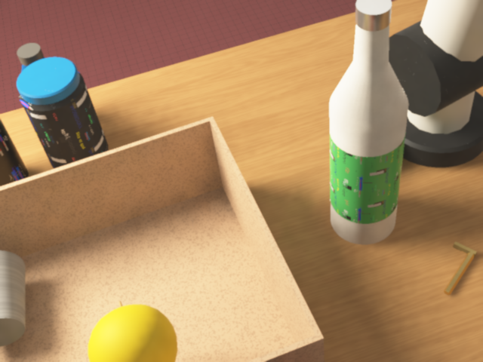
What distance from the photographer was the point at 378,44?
58.5cm

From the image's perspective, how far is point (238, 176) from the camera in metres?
0.702

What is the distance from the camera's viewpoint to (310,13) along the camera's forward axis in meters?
2.091

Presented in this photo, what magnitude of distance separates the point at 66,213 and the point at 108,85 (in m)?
0.285

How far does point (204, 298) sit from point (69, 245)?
0.613 feet

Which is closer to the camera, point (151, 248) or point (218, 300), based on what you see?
point (218, 300)

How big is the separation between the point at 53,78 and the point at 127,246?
0.220 metres

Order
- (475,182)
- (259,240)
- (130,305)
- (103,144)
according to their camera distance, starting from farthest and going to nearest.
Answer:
(103,144)
(475,182)
(259,240)
(130,305)

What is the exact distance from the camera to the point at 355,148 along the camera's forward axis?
65.6 centimetres

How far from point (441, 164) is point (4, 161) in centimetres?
54.1

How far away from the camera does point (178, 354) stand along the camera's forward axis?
2.317ft

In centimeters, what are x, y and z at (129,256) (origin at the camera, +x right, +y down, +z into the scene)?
(-13.2, 8.9, 79.4)

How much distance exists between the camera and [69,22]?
219.9 cm

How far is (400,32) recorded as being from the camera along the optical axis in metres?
0.753

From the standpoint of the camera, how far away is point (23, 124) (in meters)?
0.969

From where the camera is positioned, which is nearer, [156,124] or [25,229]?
[25,229]

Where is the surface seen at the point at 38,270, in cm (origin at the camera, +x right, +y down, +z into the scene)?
(-23.9, 10.6, 79.5)
